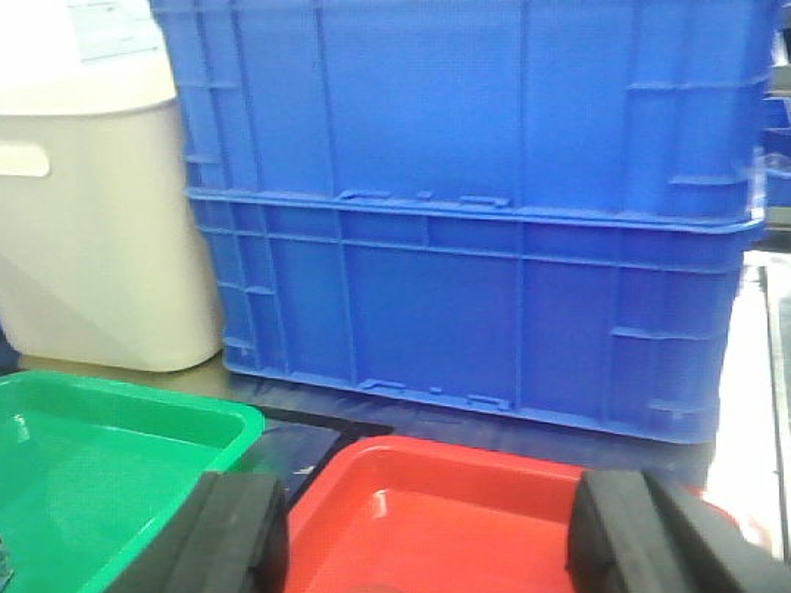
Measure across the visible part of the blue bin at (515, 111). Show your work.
Physical size ~ 38.5 cm
Opposite edges: (184, 111), (757, 111)
Size in pixels = 757 - 184 = 573 px
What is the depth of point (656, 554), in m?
0.095
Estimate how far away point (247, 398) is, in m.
0.600
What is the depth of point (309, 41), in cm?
47.6
